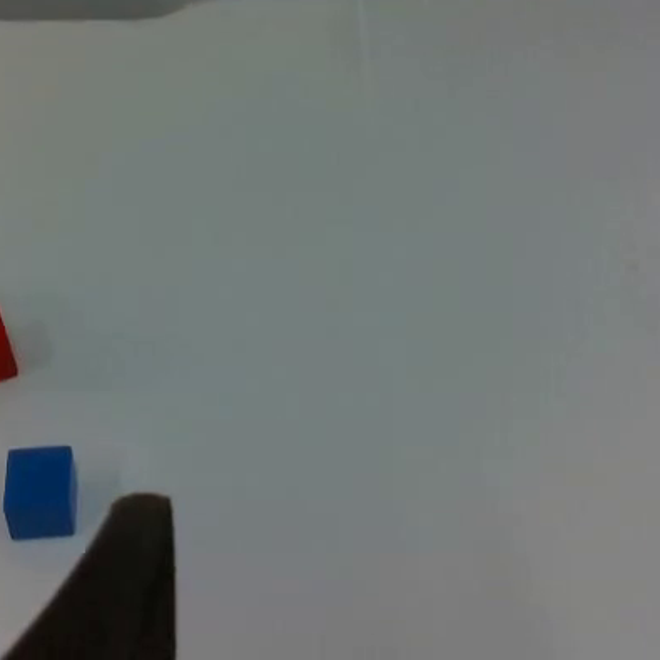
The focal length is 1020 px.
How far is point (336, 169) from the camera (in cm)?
62.0
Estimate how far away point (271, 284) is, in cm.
55.5
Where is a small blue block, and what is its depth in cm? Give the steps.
Location: (42, 480)
Edges: (40, 448), (40, 537)
Size in pixels = 537 - 448 = 89 px
Physical size: about 3.9 cm
Depth = focal length * physical size / size in pixels = 1020 * 3.9 / 89 = 44.7 cm
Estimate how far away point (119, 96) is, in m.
0.68
